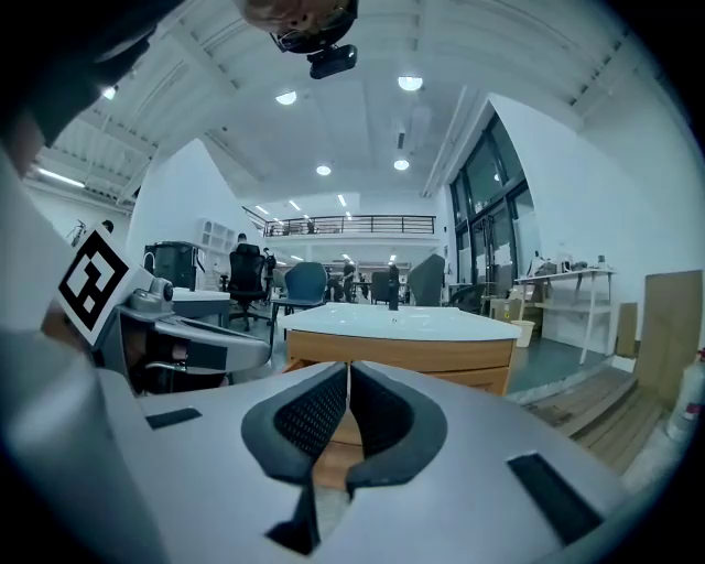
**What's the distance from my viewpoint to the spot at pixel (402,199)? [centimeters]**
653 cm

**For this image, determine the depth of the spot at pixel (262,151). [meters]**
4.91 m

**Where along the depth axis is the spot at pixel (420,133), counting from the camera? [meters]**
3.86 m

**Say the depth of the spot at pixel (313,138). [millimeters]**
4498 mm

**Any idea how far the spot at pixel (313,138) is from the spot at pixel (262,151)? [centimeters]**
212 cm

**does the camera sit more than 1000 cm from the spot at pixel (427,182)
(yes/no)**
No

